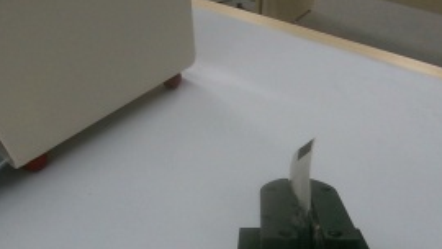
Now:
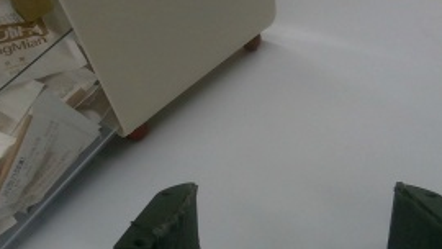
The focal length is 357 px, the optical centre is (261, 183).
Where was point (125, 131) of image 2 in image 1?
[17, 163]
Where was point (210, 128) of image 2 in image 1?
[113, 163]
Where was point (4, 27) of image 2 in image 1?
out of view
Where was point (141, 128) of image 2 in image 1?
[39, 159]
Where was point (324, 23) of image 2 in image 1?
[247, 67]
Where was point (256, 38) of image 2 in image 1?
[175, 76]
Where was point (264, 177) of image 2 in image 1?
[155, 217]
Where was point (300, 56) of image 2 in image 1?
[216, 98]
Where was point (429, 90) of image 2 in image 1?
[328, 142]
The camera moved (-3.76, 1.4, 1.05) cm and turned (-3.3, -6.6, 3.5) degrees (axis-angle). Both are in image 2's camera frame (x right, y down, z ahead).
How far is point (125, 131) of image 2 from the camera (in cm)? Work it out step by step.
Match in image 1: (17, 163)
Lens distortion: small
With the camera's turn undone = (17, 163) rotated by (3.3, 6.6, -3.5) degrees = (71, 157)
Disparity in x = 71 - 125 = -54 px
Pixels from centre = 71 - 261 = -190 px
Depth = (focal length * move right - pixels from centre * move ahead) / disparity = (357 * (-3.76) - (-190) * 1.05) / (-54) = (-1342.32 - (-199.5)) / (-54) = -1142.82 / (-54) = 21.2 cm
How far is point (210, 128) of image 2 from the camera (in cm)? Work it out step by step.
Match in image 1: (113, 163)
Lens distortion: small
With the camera's turn undone = (113, 163) rotated by (3.3, 6.6, -3.5) degrees = (157, 151)
Disparity in x = 157 - 210 = -53 px
Pixels from centre = 157 - 261 = -104 px
Depth = (focal length * move right - pixels from centre * move ahead) / disparity = (357 * (-3.76) - (-104) * 1.05) / (-53) = (-1342.32 - (-109.2)) / (-53) = -1233.12 / (-53) = 23.3 cm
